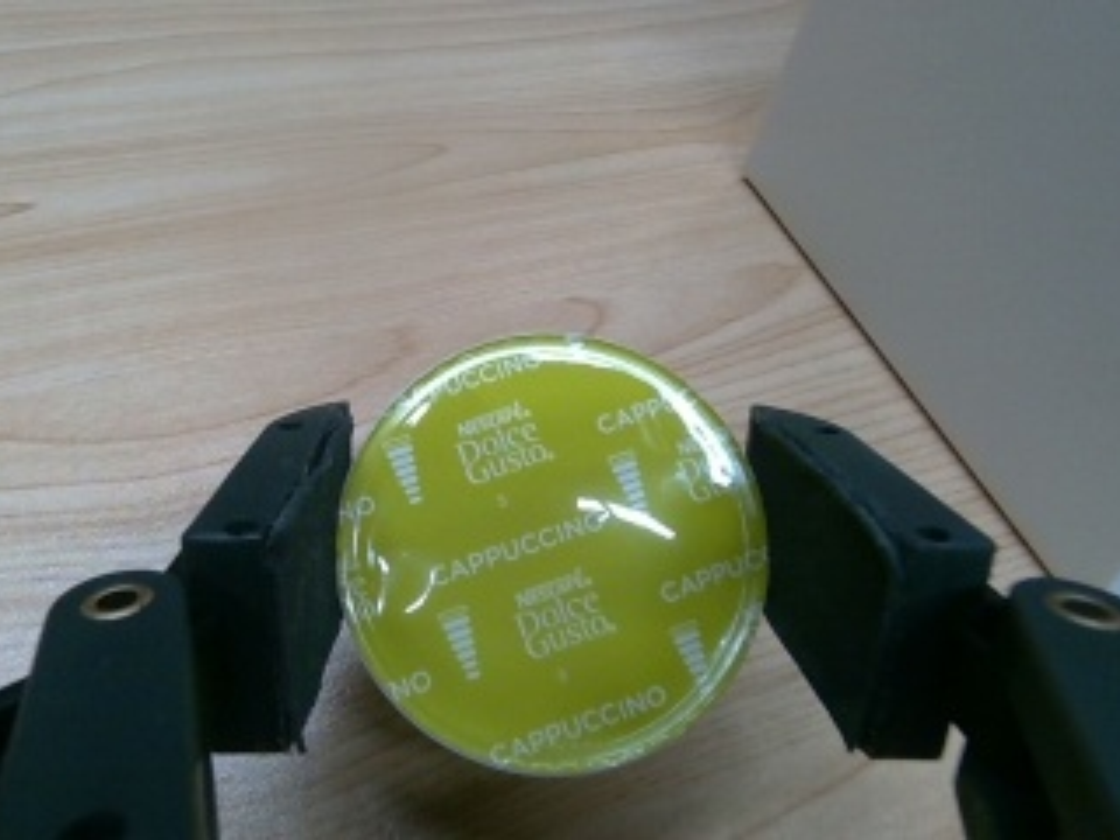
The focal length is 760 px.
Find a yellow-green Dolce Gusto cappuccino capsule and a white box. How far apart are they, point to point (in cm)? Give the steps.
Yellow-green Dolce Gusto cappuccino capsule: at (551, 530), depth ≈ 8.2 cm
White box: at (981, 169), depth ≈ 13.1 cm
Difference across the image ≈ 9.8 cm
Depth difference = 13.1 − 8.2 = 4.9 cm
Straight-line distance = √(difference across the image² + depth difference²) = √(9.8² + 4.9²) = 11.0 cm
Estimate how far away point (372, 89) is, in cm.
21.0
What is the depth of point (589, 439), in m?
0.085
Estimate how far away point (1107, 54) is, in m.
0.109
